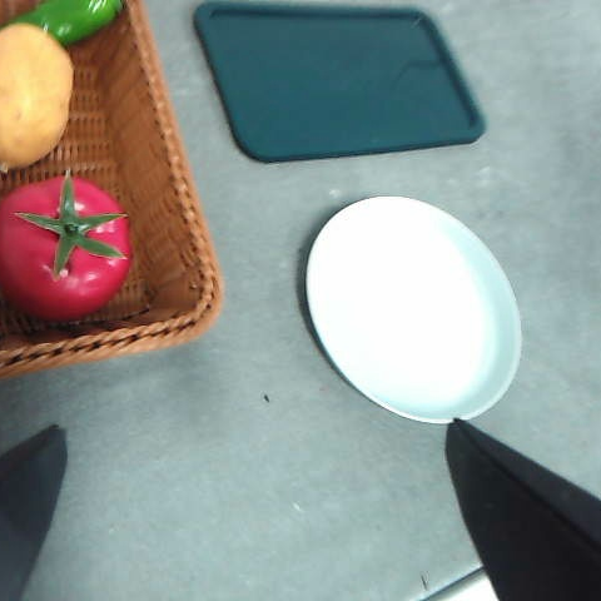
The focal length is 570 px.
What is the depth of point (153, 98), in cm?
37.4
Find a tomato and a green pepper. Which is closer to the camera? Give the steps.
Tomato: at (61, 256), depth ≈ 29.9 cm
Green pepper: at (69, 19), depth ≈ 38.4 cm
Compare the depths: 29.9 < 38.4
Answer: tomato
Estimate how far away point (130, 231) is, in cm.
39.5
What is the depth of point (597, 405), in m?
0.490
